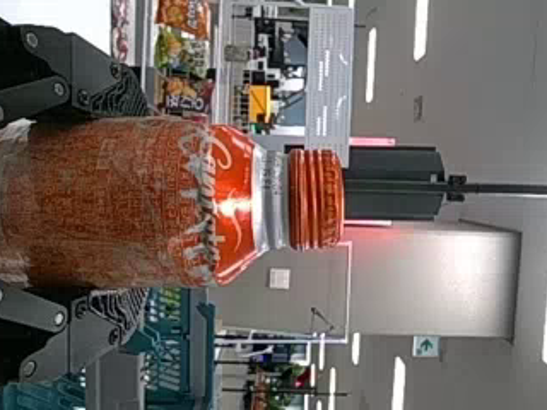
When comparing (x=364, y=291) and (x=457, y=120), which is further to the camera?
(x=457, y=120)

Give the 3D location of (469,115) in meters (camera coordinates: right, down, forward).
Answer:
(1.670, -0.766, 3.091)

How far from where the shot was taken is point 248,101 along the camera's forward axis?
24.999 ft

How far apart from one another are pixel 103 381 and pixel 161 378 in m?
0.35

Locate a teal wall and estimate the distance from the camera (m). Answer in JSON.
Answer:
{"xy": [173, 351], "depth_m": 0.632}

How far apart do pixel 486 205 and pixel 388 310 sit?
1.15 metres

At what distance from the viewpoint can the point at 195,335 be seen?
624 mm

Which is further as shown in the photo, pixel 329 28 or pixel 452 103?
pixel 452 103

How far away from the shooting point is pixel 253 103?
7.63m

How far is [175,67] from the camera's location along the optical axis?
1.52 meters

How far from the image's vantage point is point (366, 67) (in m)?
6.36

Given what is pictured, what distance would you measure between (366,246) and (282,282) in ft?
1.91

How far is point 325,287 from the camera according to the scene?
7.795 feet

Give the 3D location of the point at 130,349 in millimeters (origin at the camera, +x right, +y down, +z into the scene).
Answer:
(-122, 124, 320)

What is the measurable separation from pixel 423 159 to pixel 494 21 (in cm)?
195.1

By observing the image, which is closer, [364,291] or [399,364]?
[364,291]

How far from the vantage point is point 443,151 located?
3.52m

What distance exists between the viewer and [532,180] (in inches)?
88.72

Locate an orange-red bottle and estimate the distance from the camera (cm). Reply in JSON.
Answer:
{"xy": [93, 200], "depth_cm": 12.9}
